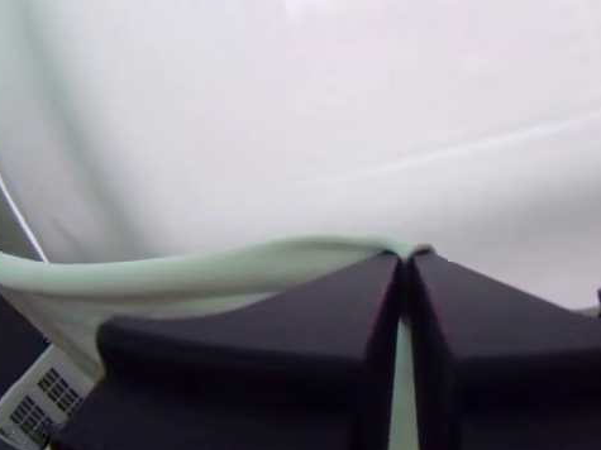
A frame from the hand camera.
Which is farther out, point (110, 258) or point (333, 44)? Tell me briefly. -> Point (110, 258), by depth.
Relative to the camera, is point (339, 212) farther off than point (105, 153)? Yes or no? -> No.
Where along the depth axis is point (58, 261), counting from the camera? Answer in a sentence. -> That's 1.075 meters.
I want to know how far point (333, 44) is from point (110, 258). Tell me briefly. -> Around 0.720 meters, point to point.
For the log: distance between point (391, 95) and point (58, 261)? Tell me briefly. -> About 1.023 meters.
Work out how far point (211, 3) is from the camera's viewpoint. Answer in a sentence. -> Its depth is about 0.495 meters.
